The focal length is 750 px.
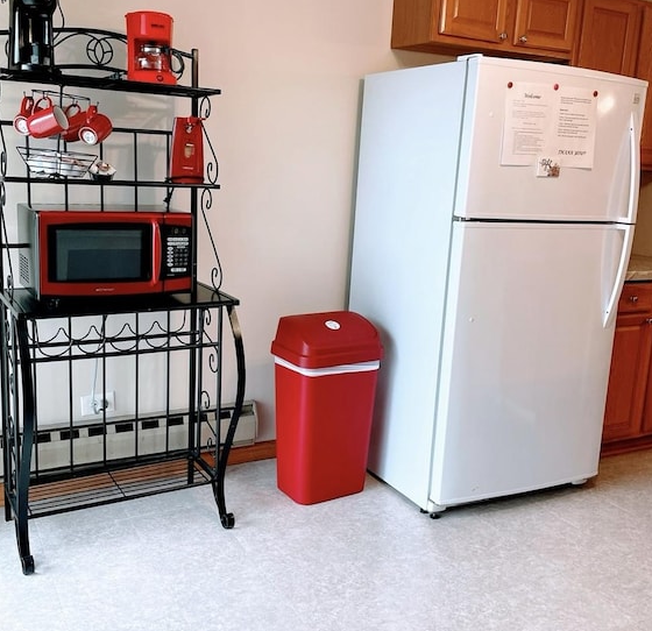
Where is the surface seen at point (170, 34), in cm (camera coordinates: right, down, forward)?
(-51, -92, 243)

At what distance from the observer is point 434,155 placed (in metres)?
2.76

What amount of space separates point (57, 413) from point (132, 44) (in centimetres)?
140

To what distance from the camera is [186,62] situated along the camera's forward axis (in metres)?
2.83

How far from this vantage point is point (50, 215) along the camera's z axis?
2255 millimetres

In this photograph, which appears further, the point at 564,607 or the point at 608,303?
the point at 608,303

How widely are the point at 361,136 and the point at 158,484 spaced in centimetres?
167

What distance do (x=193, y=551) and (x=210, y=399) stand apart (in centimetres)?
78

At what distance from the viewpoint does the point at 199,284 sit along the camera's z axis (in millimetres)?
2786

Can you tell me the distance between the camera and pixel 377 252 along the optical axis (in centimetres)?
313

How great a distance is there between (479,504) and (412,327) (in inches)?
30.4

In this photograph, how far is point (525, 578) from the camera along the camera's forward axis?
8.23 ft

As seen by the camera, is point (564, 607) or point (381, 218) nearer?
point (564, 607)

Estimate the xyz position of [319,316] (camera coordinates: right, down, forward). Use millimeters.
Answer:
(-26, 2, 2995)

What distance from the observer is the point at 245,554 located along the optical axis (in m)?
2.54

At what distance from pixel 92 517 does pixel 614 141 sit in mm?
2410

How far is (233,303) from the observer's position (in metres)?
2.55

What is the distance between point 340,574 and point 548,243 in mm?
1416

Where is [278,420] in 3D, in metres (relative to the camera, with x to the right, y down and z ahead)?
(-0.19, 0.42, 3.00)

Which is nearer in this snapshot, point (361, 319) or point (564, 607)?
point (564, 607)

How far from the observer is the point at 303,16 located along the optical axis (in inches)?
119
